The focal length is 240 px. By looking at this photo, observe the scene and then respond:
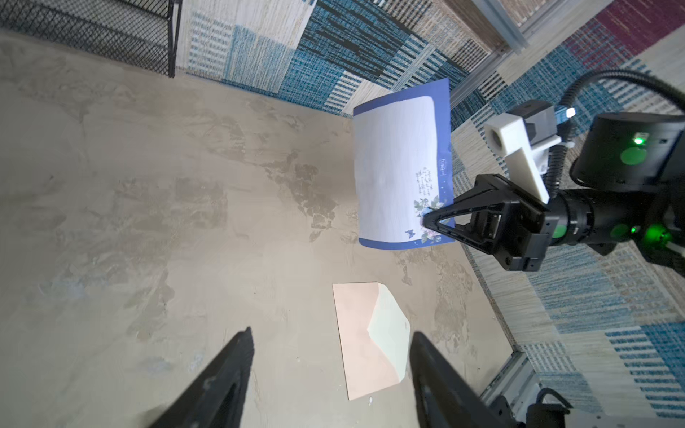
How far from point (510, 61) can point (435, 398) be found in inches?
35.84

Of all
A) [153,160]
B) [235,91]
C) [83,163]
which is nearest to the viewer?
[83,163]

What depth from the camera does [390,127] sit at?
0.27 metres

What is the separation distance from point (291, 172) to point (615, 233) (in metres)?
0.46

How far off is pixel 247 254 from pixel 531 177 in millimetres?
364

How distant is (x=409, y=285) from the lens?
1.828ft

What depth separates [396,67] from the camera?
0.66 metres

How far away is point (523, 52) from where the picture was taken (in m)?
0.69

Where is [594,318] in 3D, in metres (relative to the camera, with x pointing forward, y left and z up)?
(0.617, -0.595, -0.232)

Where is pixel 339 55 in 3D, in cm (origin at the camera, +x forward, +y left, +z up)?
(56.9, 0.9, 35.4)

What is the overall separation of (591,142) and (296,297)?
0.40 meters

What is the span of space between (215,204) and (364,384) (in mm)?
355

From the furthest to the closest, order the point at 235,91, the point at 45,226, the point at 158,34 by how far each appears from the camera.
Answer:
1. the point at 235,91
2. the point at 158,34
3. the point at 45,226

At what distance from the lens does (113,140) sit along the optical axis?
32.5 cm

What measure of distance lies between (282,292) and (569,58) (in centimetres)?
85.0

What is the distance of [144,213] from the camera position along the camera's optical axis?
0.31 metres

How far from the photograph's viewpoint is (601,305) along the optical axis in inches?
23.88

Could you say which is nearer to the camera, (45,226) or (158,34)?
(45,226)

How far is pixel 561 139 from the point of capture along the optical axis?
9.09 inches

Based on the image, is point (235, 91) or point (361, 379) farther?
point (235, 91)

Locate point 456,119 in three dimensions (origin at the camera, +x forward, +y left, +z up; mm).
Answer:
(846, -387, 305)

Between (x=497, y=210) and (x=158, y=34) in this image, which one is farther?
(x=158, y=34)

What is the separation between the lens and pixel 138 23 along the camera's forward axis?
0.35 meters
